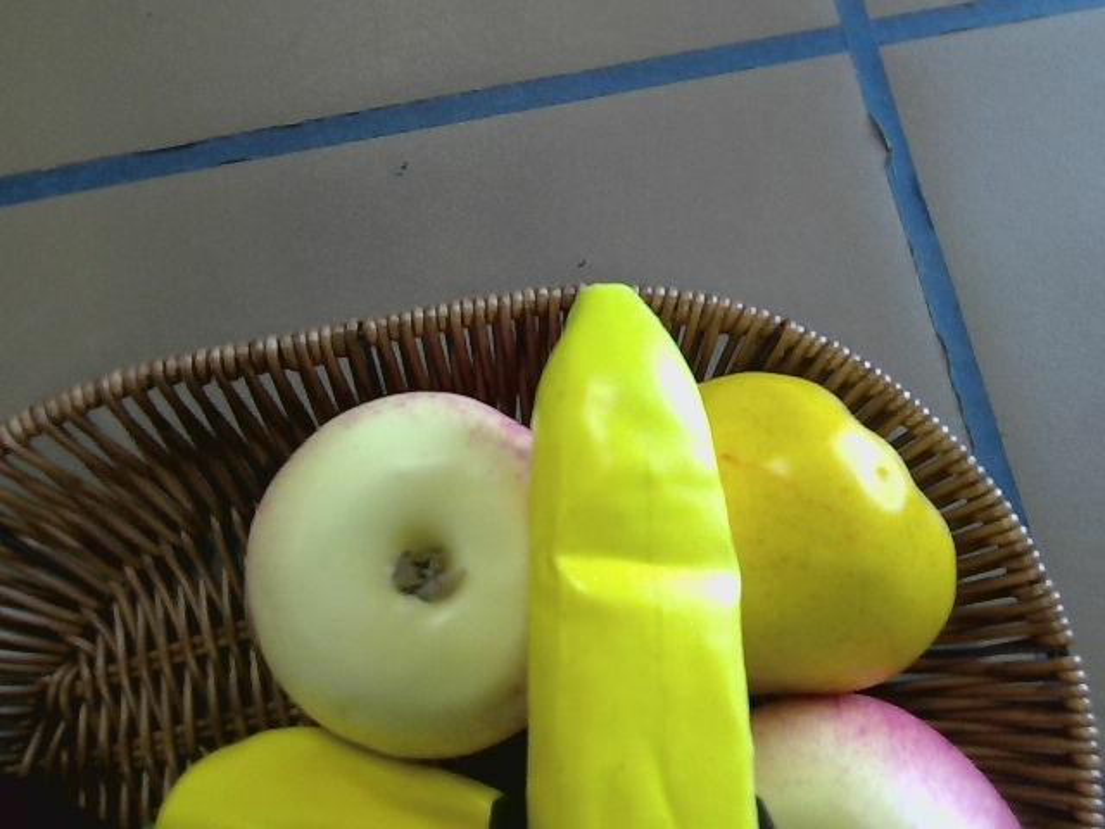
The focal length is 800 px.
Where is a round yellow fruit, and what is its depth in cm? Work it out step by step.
Location: (846, 551)
Edges: (814, 384), (863, 686)
Apparent span = √((863 − 814)² + (686 − 384)²) = 306 px
Actual span ≈ 6.6 cm
Depth = focal length × actual span ÷ apparent span = 800 × 6.6 ÷ 306 = 17.3 cm
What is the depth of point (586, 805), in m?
0.116
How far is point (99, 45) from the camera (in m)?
0.259
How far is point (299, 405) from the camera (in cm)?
20.8
